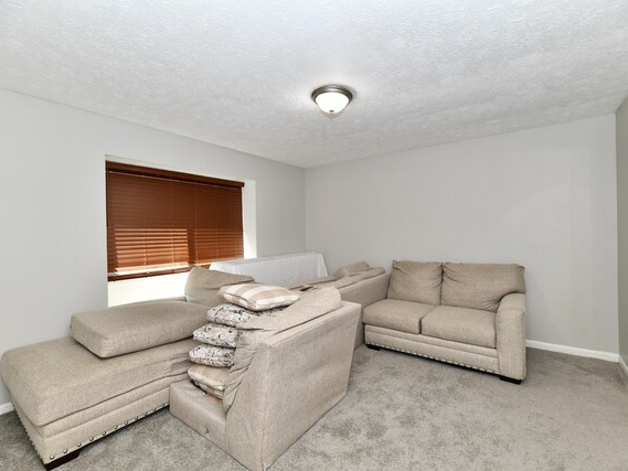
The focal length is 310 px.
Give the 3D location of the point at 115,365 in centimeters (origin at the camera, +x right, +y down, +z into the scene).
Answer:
(-126, 83, 202)

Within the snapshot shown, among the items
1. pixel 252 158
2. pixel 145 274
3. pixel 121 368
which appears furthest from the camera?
pixel 252 158

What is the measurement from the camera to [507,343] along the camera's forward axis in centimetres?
257

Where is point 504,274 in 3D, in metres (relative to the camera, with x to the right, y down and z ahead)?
(2.03, 0.41, 3.25)

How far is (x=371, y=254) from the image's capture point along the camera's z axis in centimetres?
455

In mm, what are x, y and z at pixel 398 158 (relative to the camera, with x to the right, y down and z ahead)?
(1173, -1061, 4246)

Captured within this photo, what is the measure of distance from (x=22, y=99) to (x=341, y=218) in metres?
3.67

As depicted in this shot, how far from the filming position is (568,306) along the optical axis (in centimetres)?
314

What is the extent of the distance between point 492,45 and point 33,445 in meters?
3.57

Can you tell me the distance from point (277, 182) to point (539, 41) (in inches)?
139

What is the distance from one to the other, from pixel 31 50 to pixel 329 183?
12.0 ft

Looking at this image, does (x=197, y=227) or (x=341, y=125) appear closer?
(x=341, y=125)

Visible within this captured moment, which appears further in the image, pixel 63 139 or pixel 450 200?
pixel 450 200

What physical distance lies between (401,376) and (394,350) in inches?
21.1

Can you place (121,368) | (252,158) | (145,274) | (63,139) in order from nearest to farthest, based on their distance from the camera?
(121,368)
(63,139)
(145,274)
(252,158)

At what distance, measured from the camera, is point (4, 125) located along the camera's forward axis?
91.8 inches

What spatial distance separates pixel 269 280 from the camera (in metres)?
4.05

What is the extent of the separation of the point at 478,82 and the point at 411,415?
2.44m

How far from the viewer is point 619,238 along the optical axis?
9.28 ft

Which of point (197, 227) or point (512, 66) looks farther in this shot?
point (197, 227)

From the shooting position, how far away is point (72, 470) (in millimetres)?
1759

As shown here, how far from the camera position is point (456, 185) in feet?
12.4

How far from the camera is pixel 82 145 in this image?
271 centimetres
